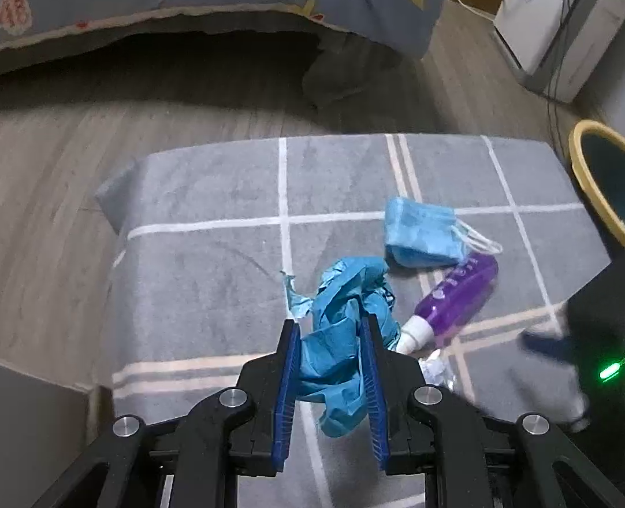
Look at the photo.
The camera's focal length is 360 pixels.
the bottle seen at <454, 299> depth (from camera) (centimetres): 26.5
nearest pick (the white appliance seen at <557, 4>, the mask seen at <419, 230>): mask
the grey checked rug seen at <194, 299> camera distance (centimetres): 26.9
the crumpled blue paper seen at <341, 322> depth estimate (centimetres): 13.0
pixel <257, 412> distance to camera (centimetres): 7.8
